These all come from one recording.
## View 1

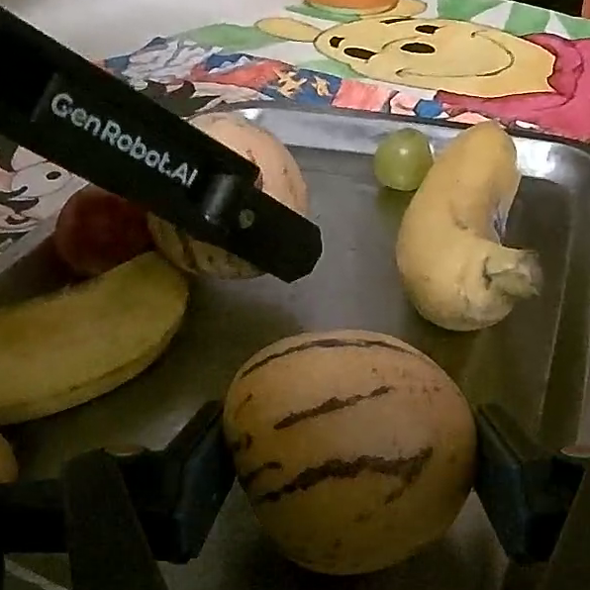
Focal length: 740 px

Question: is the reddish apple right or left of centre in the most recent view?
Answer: left

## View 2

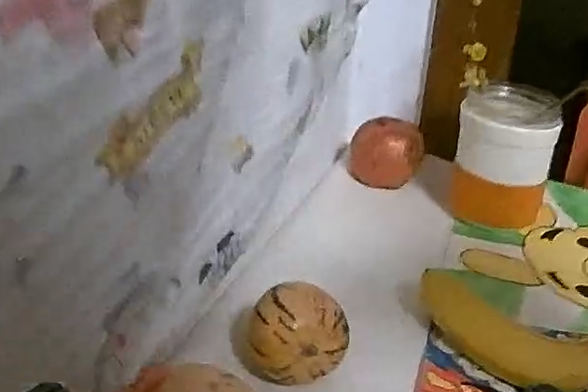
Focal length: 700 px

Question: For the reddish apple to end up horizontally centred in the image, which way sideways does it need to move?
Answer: left

